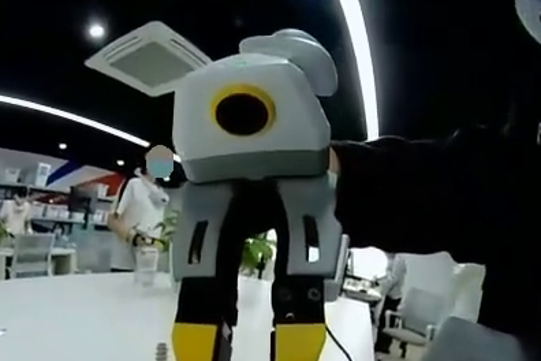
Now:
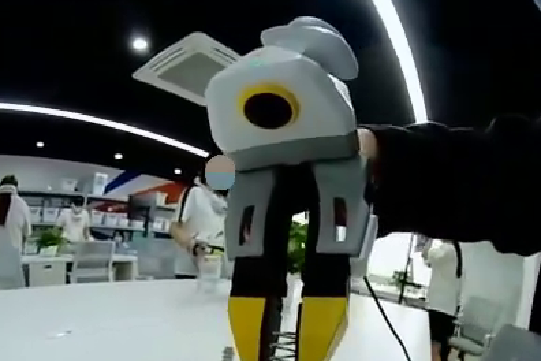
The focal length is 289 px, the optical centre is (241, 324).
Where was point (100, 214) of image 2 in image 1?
[41, 205]
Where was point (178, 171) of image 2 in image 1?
[120, 162]
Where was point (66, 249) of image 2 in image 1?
[6, 243]
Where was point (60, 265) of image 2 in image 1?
[0, 260]
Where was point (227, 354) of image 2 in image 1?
[161, 351]
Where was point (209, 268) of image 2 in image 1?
[146, 261]
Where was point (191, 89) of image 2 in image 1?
[141, 79]
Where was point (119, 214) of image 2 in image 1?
[60, 205]
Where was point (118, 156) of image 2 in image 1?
[62, 146]
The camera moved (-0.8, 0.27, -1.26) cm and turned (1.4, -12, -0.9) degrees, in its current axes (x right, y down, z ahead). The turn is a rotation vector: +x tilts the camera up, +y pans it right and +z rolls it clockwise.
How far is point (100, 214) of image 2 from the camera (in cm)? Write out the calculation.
Match in image 1: (41, 205)
Lens distortion: too large to triangulate
Depth ≈ 428.1 cm
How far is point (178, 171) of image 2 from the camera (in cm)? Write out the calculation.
Match in image 1: (120, 162)
Lens distortion: too large to triangulate
Depth ≈ 538.2 cm
